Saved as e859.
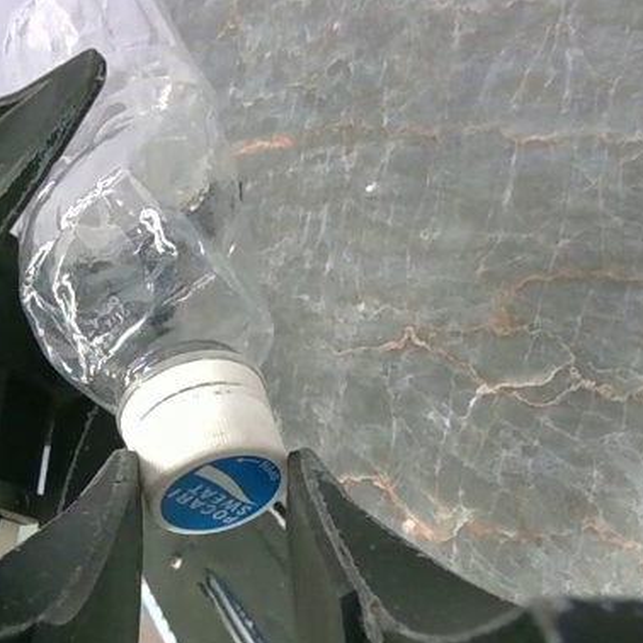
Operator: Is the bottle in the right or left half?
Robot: left
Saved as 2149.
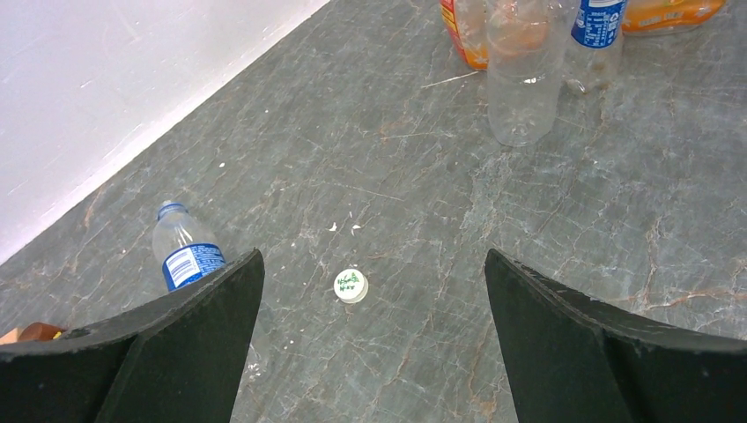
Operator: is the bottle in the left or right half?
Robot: right
